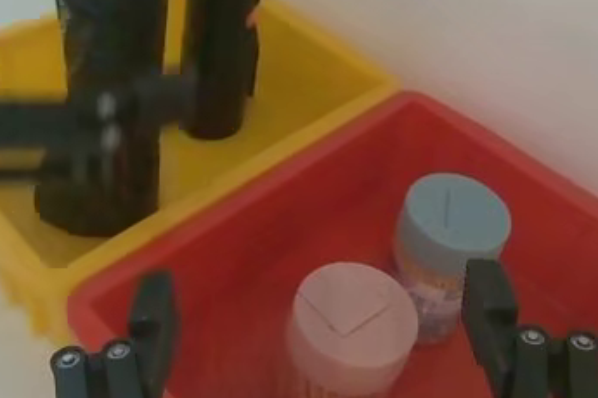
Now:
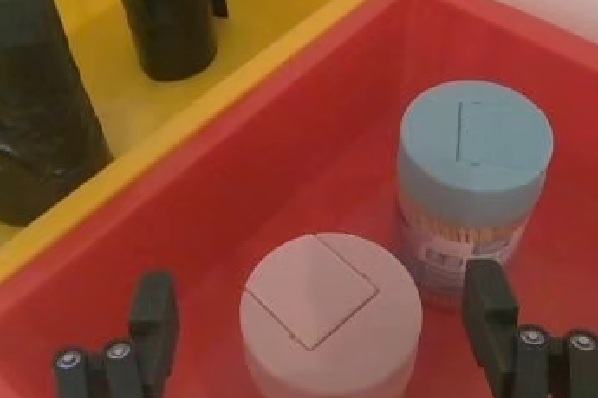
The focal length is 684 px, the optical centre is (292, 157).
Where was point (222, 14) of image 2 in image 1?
[250, 94]
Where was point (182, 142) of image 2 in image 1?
[242, 187]
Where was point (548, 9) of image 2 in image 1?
[508, 133]
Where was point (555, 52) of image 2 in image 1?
[513, 164]
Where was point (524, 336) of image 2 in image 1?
on the gripper
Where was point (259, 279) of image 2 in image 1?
[307, 286]
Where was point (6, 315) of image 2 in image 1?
[111, 291]
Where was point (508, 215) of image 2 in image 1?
hidden
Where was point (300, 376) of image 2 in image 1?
[335, 352]
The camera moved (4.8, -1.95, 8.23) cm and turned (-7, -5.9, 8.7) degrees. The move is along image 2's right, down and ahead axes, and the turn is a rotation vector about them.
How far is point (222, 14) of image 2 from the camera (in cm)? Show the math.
Same point in image 1: (250, 94)
Lens distortion: small
Corrected for the turn = (250, 94) rotated by (7, 5.9, -8.7) degrees = (305, 11)
Disparity in x = 305 - 222 = 83 px
Pixels from centre = 305 - 292 = 13 px
Depth = (focal length * move right - pixels from centre * move ahead) / disparity = (684 * 4.8 - 13 * 8.23) / 83 = (3283.2 - 106.99) / 83 = 3176.21 / 83 = 38.3 cm
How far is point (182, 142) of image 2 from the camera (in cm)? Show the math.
Same point in image 1: (242, 187)
Lens distortion: small
Corrected for the turn = (242, 187) rotated by (7, 5.9, -8.7) degrees = (311, 105)
Disparity in x = 311 - 182 = 129 px
Pixels from centre = 311 - 292 = 19 px
Depth = (focal length * move right - pixels from centre * move ahead) / disparity = (684 * 4.8 - 19 * 8.23) / 129 = (3283.2 - 156.37) / 129 = 3126.83 / 129 = 24.2 cm
